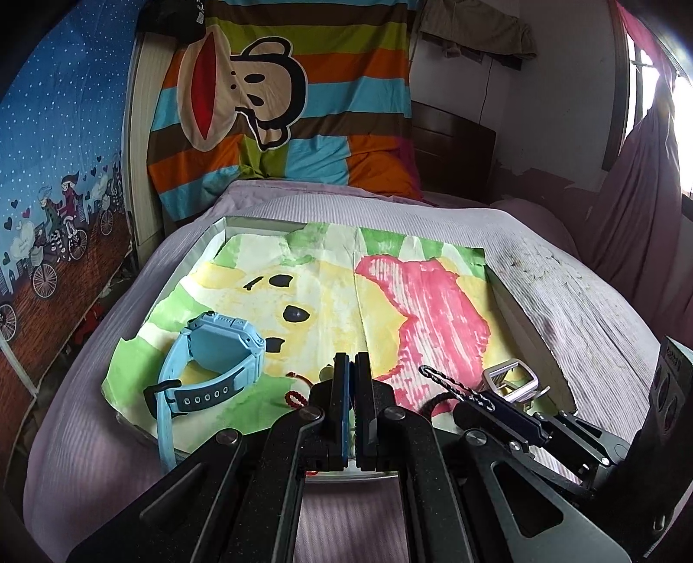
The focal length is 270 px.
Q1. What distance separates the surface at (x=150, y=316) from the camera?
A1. 14.5 cm

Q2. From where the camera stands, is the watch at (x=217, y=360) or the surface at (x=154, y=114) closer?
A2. the watch at (x=217, y=360)

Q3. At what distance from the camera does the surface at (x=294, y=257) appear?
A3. 28.1 cm

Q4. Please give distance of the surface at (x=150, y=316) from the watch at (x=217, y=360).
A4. 6.0 cm

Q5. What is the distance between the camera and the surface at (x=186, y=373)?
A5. 14.8 cm

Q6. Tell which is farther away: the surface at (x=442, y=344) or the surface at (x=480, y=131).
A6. the surface at (x=480, y=131)

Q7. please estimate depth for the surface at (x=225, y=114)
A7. 85.7 cm

